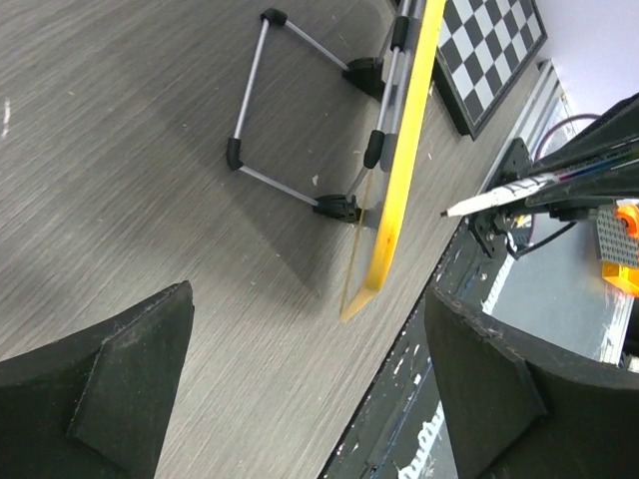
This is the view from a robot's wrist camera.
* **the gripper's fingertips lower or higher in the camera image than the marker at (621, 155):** lower
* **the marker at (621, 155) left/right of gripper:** right
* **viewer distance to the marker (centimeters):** 23.0
